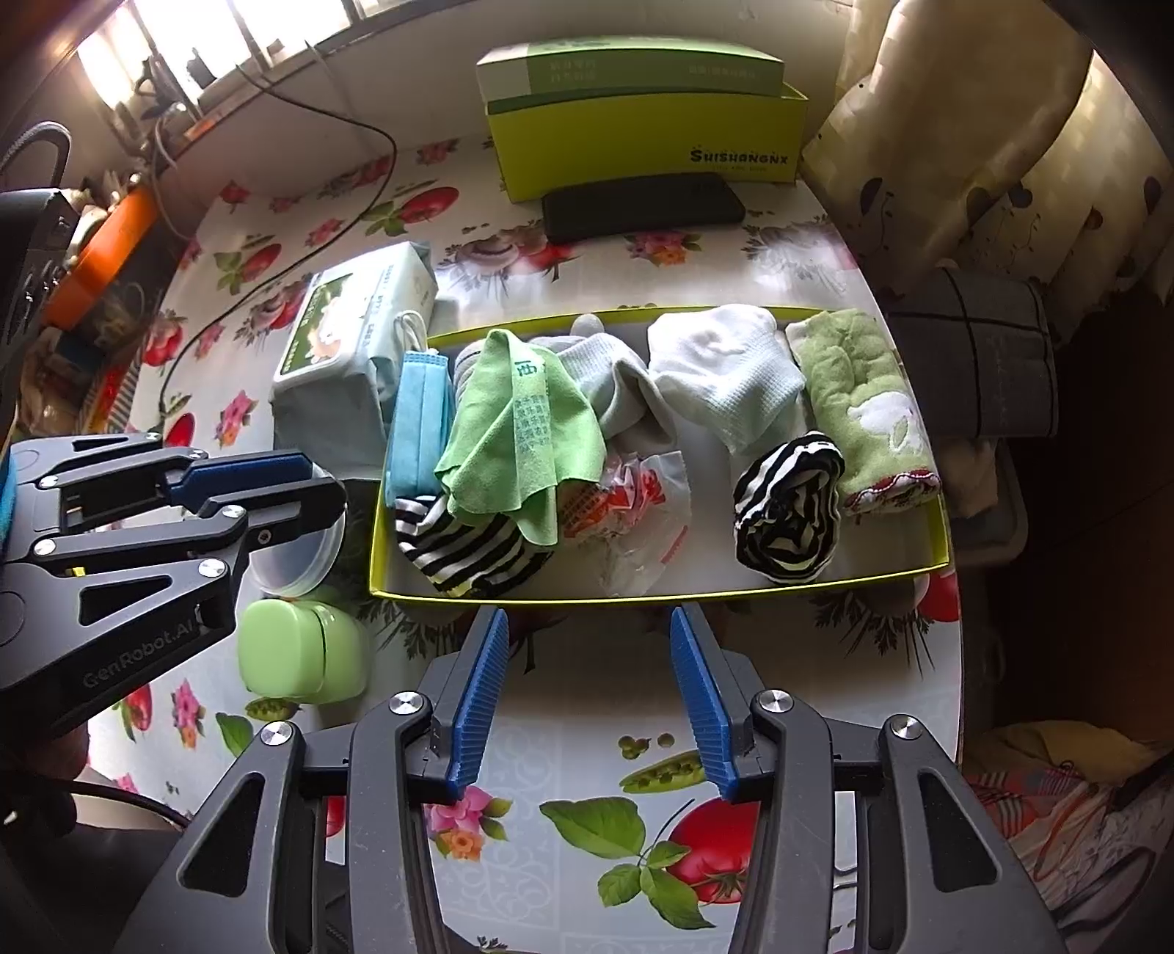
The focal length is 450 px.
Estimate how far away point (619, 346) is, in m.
0.208
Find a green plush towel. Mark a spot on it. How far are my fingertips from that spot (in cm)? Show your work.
Where the fingertips would meet: at (590, 623), depth: about 12.9 cm
Green plush towel: at (523, 435), depth: about 17.7 cm
Ahead = object depth - fingertip depth = 17.7 - 12.9 = 4.8 cm
Right of the fingertips: about -2.6 cm
Down from the fingertips: about -6.2 cm
Distance = sqrt(ahead^2 + right^2 + down^2) = sqrt(4.8^2 + (-2.6)^2 + (-6.2)^2) = 8.3 cm
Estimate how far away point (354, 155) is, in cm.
40.6
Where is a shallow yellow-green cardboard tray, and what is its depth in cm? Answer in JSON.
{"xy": [556, 323], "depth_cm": 24.1}
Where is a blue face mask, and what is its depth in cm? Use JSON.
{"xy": [425, 405], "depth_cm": 22.0}
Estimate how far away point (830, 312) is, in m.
0.208
